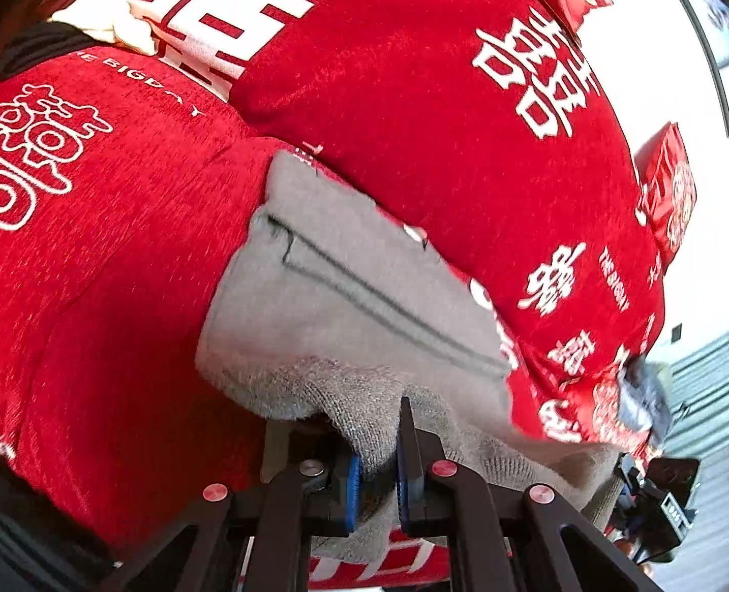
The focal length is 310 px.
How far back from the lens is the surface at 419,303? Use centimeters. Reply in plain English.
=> The surface at 419,303 lies at roughly 34.1cm from the camera.
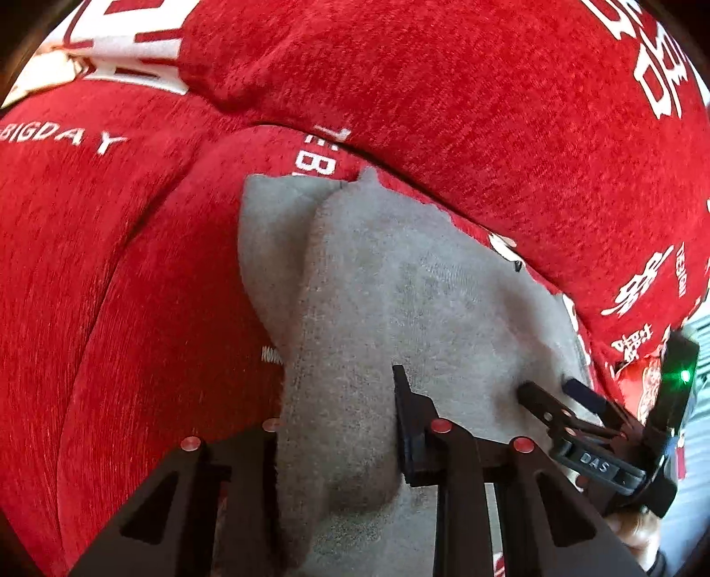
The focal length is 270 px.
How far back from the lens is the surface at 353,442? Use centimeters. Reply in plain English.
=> The surface at 353,442 lies at roughly 7.4cm from the camera.
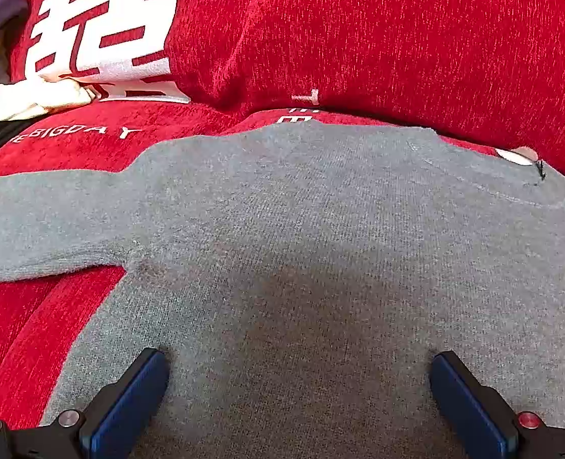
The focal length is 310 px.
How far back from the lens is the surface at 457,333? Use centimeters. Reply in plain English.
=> The surface at 457,333 lies at roughly 10.6cm from the camera.
